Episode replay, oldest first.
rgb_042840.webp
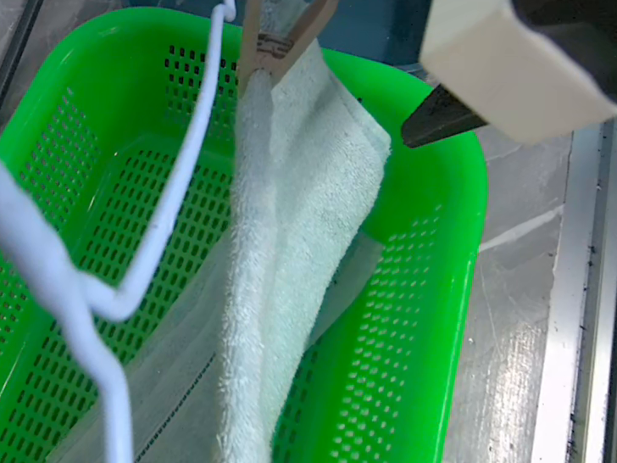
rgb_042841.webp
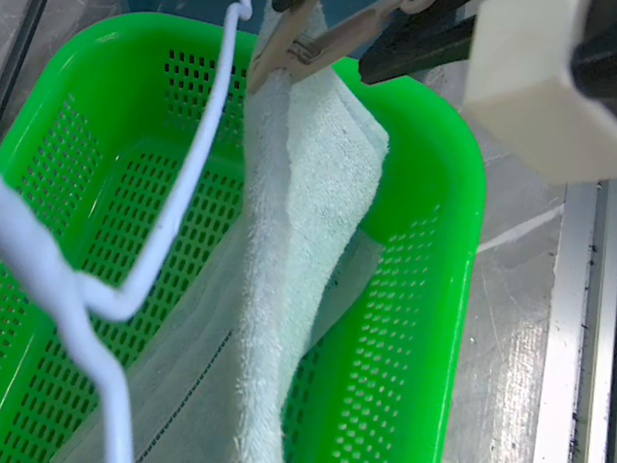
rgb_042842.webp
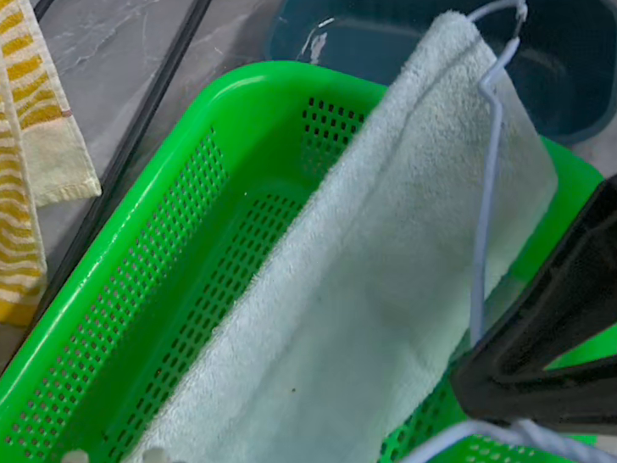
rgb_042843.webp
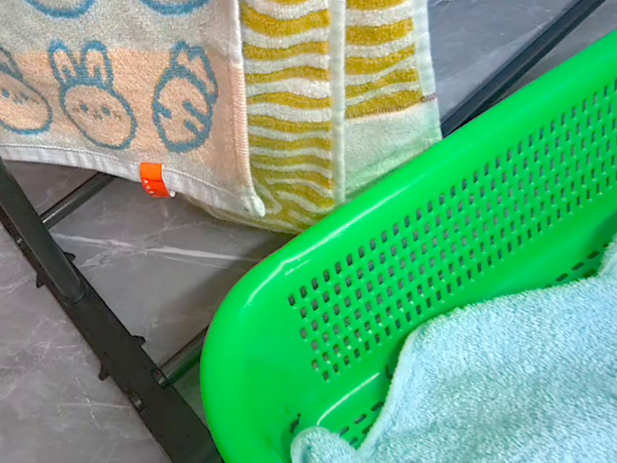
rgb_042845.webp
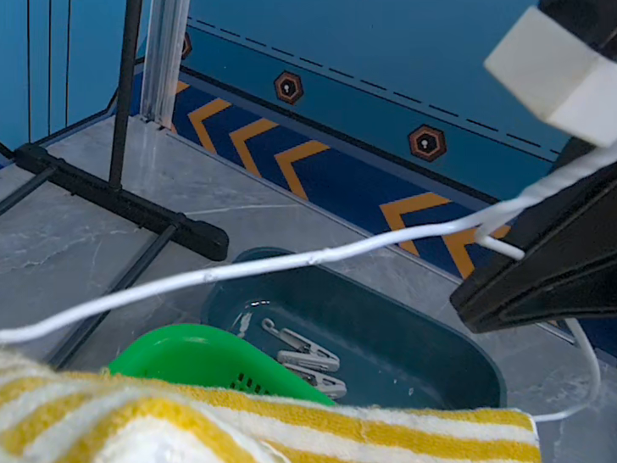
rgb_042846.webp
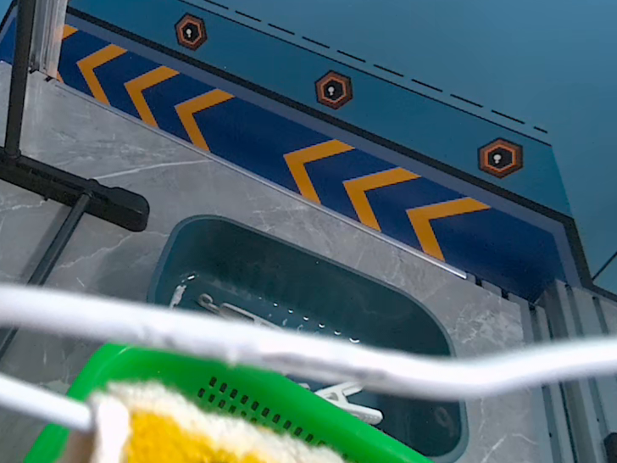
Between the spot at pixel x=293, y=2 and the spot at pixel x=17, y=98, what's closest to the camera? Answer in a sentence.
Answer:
Of the two, the spot at pixel x=293, y=2 and the spot at pixel x=17, y=98, the one nearest the camera is the spot at pixel x=17, y=98.
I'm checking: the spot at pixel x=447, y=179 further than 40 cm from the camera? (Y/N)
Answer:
Y.
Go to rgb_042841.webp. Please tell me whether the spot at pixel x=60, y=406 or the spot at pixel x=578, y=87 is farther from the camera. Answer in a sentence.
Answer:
Of the spot at pixel x=60, y=406 and the spot at pixel x=578, y=87, the one sitting further away is the spot at pixel x=60, y=406.
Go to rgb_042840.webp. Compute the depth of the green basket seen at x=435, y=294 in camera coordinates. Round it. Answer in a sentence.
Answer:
The range from the camera to the green basket seen at x=435, y=294 is 32 cm.
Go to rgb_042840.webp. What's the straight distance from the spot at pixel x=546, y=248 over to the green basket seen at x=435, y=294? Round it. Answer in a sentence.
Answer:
The direct distance between the spot at pixel x=546, y=248 and the green basket seen at x=435, y=294 works out to 16 cm.
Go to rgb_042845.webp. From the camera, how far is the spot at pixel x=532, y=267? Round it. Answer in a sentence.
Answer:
Looking through the camera, the spot at pixel x=532, y=267 is about 26 cm away.
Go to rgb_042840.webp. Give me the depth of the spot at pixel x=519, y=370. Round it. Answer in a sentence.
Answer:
The spot at pixel x=519, y=370 lies at roughly 42 cm from the camera.
